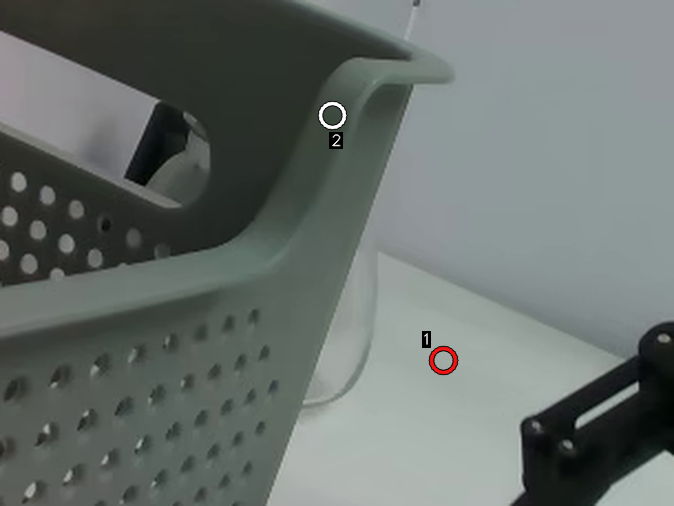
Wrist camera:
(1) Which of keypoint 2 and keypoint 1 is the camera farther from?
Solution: keypoint 1
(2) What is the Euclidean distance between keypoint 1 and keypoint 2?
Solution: approx. 46.7 cm
